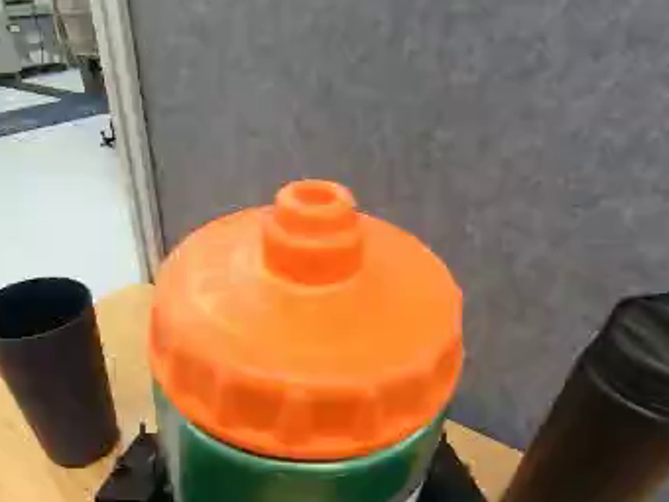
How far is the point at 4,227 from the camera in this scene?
2352mm

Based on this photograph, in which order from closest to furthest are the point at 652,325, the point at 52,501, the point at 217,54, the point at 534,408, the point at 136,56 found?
the point at 652,325, the point at 52,501, the point at 534,408, the point at 217,54, the point at 136,56

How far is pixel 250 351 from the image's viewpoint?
71 millimetres

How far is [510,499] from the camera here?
345mm

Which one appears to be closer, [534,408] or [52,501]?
[52,501]

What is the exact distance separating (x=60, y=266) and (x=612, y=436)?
2258 mm

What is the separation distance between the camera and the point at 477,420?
519 mm

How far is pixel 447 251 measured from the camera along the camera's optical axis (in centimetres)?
47.1

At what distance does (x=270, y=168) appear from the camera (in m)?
0.544

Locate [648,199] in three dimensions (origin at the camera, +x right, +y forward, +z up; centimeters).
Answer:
(23.1, 37.9, 3.5)

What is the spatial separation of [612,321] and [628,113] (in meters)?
0.170

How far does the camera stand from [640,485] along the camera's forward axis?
0.900ft

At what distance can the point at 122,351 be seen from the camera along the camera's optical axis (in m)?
0.561

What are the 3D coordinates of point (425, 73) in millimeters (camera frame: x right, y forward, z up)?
(73, 428, 143)

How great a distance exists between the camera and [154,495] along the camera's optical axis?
110 millimetres

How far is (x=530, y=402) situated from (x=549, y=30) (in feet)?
1.082

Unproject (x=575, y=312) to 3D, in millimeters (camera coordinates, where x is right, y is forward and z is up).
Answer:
(212, 431, -56)

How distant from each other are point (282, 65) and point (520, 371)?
384mm

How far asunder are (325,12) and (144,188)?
1.120ft

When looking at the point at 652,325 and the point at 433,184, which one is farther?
the point at 433,184

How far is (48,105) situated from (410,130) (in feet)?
17.016

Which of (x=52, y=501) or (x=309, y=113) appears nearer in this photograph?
(x=52, y=501)

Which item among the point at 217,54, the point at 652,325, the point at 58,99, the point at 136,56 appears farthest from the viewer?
the point at 58,99
